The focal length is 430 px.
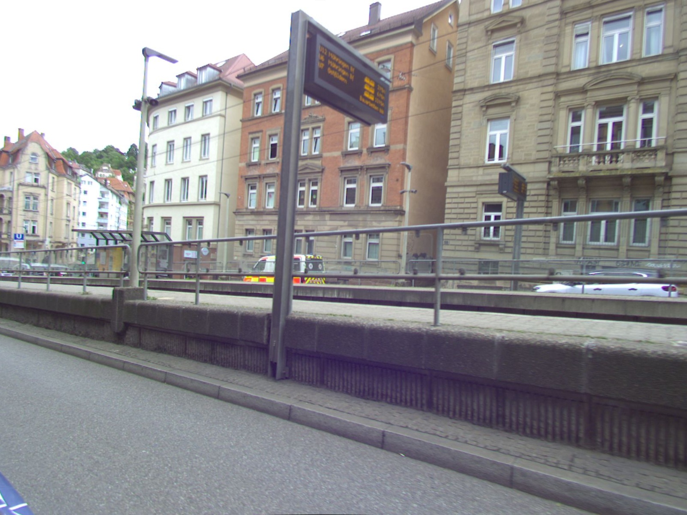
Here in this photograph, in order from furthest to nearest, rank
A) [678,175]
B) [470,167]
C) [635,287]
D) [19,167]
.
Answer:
[19,167] → [470,167] → [678,175] → [635,287]

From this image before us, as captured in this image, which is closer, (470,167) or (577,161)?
(577,161)

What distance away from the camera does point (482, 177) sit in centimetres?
2234

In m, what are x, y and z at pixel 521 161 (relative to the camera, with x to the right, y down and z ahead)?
(8.61, -4.53, 21.21)

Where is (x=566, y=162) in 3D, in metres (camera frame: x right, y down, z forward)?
(9.91, -4.12, 19.56)

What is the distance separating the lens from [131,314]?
21.1 ft

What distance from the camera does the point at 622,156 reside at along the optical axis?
61.4ft

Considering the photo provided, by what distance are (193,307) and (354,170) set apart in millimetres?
22281

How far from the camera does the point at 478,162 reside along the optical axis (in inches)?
888

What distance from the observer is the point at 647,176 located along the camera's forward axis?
18.5m

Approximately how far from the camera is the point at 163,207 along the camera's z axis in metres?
39.2

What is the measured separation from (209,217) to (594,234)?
89.4 ft

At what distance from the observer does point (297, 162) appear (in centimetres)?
475

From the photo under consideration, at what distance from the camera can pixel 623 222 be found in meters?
18.9

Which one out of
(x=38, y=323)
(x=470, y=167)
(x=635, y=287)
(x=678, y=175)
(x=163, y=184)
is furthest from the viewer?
(x=163, y=184)

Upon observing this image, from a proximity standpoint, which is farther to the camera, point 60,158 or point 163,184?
point 60,158

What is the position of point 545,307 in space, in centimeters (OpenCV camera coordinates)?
(485, 117, 1053)

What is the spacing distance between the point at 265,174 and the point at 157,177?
14602mm

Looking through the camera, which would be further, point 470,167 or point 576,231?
point 470,167

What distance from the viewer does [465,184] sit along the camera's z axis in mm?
22764

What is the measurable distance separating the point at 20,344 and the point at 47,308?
38.7 inches

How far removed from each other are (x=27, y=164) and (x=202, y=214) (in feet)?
152

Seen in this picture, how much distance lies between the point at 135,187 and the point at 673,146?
67.4ft
